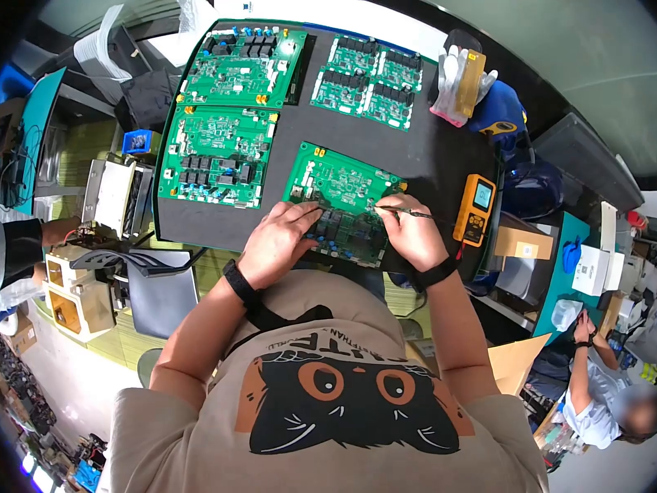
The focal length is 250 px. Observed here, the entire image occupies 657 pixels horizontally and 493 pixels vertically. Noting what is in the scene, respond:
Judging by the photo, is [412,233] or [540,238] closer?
[412,233]

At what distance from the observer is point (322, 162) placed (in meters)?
0.412

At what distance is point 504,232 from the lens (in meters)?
0.574

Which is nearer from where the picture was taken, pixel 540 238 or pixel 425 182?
pixel 425 182

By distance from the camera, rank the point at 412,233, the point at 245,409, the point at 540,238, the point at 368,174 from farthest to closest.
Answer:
the point at 540,238, the point at 368,174, the point at 412,233, the point at 245,409

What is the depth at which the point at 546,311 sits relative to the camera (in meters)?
0.702

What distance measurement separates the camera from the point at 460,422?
0.547ft

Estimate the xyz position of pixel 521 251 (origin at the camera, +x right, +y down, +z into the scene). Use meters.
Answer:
(0.580, 0.012, 0.601)

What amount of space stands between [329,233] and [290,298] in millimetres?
134

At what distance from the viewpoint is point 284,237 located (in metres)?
0.331

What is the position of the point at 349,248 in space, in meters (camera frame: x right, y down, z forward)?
(0.037, 0.004, 0.449)

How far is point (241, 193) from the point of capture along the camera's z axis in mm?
406

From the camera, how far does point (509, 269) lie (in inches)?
41.66

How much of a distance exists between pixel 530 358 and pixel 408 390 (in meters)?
0.785

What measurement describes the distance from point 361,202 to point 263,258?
202mm

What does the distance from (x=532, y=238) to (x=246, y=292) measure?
808 millimetres

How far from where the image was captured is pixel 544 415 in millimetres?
1182

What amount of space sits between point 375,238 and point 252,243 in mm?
217

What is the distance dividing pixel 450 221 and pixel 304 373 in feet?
1.370

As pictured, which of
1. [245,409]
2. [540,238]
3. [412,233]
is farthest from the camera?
[540,238]

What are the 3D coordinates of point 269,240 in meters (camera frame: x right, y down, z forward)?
(-0.078, -0.008, 0.329)

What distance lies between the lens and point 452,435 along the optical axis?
6.06 inches
